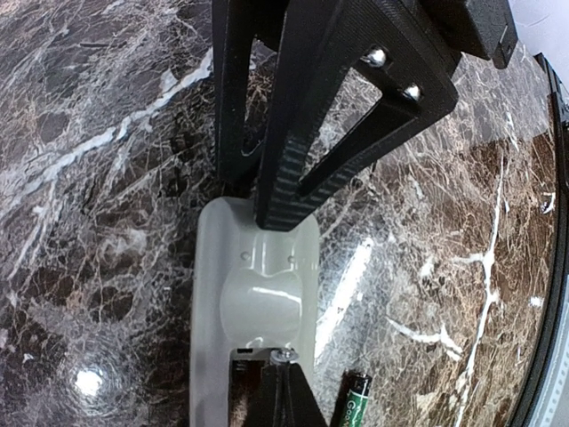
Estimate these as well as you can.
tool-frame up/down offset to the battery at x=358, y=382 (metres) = 0.033 down
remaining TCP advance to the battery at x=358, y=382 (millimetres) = 19
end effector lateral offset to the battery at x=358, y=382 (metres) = 0.035 to the right
